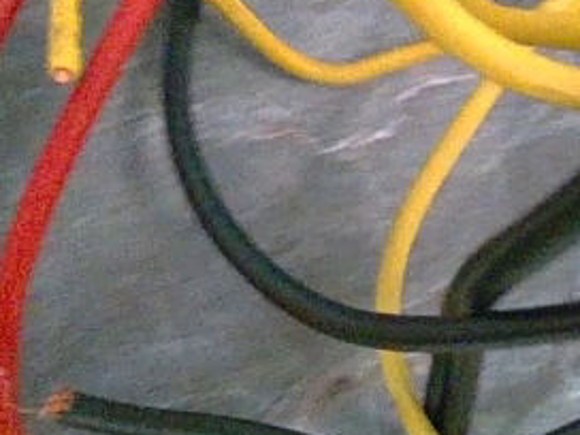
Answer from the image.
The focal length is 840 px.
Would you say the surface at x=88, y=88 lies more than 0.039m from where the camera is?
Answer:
yes
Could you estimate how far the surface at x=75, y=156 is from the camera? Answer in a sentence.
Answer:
Measured from the camera, the surface at x=75, y=156 is 0.101m away.
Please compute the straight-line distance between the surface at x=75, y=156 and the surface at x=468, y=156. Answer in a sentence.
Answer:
Measured in 3D, the distance from the surface at x=75, y=156 to the surface at x=468, y=156 is 0.054m.
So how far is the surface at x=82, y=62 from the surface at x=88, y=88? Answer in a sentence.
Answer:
The surface at x=82, y=62 and the surface at x=88, y=88 are 0.004m apart.
